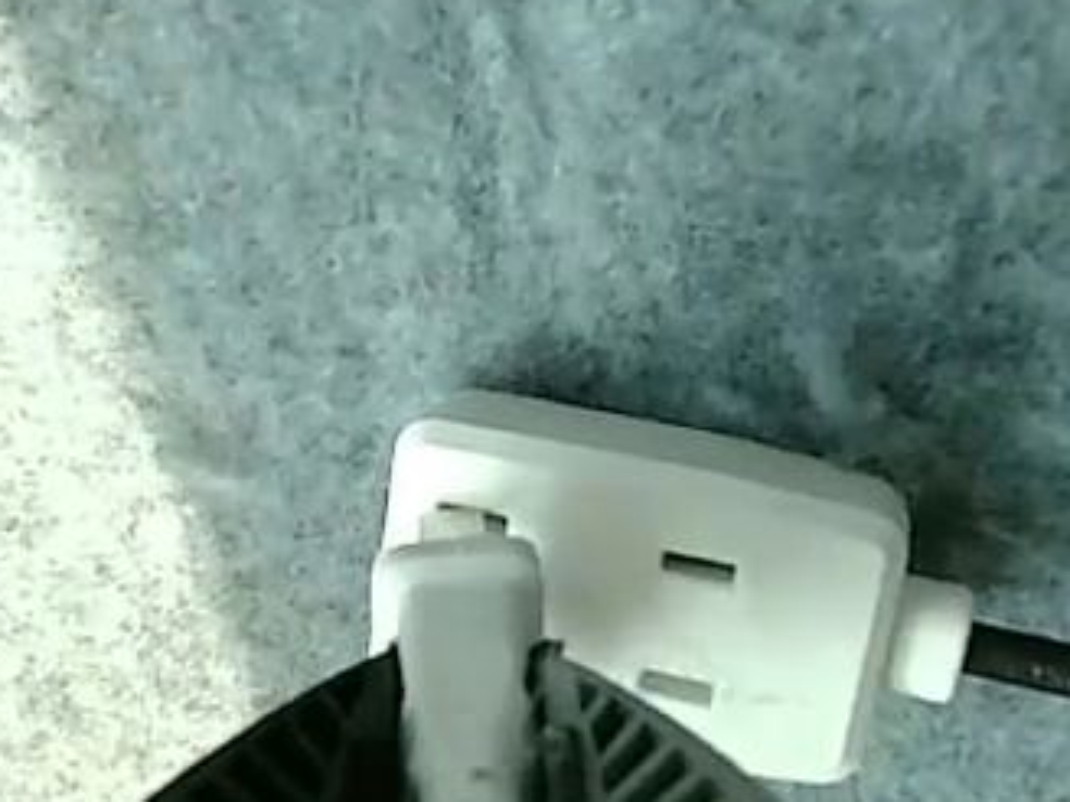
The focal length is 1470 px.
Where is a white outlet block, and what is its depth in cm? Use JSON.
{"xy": [732, 627], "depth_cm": 15.1}
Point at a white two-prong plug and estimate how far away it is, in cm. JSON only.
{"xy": [461, 754], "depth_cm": 11.9}
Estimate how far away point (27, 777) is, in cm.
17.3
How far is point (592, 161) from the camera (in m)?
0.14
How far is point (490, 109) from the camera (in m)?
0.14
